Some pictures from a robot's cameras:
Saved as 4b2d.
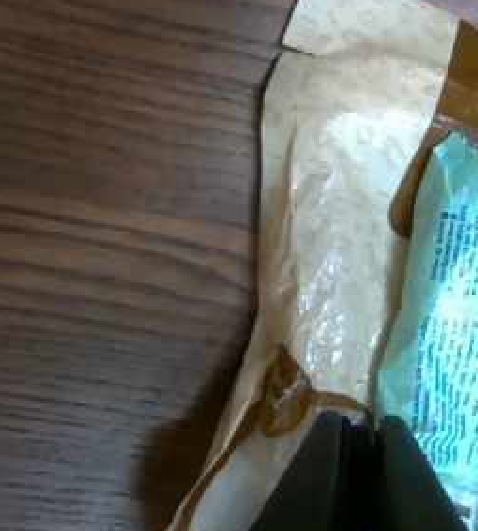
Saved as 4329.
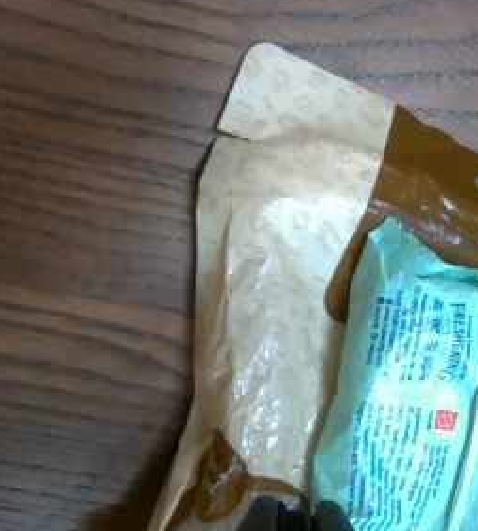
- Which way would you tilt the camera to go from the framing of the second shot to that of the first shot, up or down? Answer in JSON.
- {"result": "down"}
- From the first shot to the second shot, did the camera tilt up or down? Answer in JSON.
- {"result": "up"}
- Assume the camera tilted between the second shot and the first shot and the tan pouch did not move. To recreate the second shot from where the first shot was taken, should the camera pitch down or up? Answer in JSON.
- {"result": "up"}
